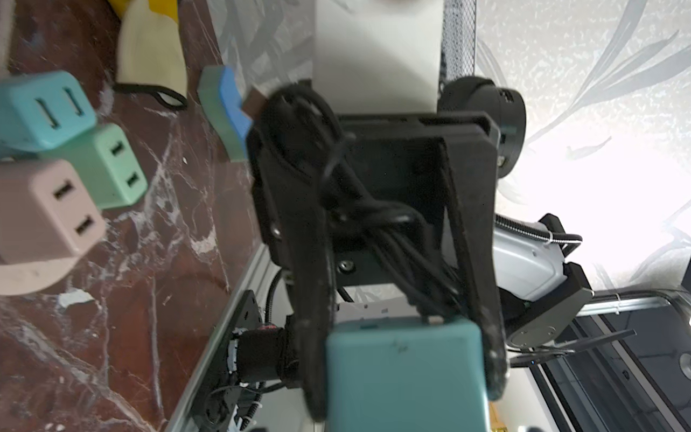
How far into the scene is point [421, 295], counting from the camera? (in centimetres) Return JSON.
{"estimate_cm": 9.9}
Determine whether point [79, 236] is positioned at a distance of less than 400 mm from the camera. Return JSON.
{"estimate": true}
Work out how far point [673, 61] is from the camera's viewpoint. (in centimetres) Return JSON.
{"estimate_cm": 58.9}
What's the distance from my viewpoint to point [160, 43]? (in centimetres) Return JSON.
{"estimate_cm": 36.5}
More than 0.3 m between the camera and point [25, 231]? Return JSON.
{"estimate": false}
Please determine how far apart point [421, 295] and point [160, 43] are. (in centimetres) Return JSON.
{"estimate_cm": 36.5}
